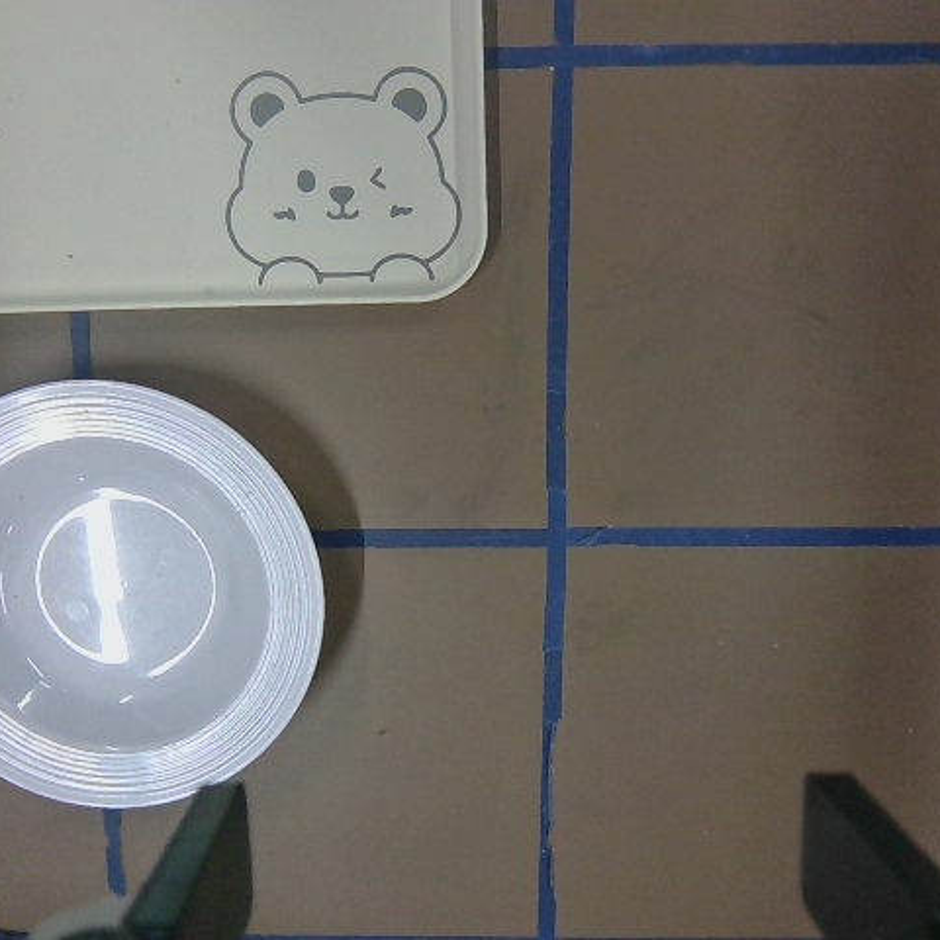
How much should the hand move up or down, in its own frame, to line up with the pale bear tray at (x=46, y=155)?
up: 186 millimetres
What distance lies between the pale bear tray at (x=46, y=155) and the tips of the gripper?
416 millimetres
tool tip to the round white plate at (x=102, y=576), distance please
378 millimetres
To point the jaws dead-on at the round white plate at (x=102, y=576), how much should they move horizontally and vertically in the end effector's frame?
left: 199 millimetres, down: 28 millimetres
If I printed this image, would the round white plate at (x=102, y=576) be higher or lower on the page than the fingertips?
higher
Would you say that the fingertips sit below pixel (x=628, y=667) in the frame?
yes
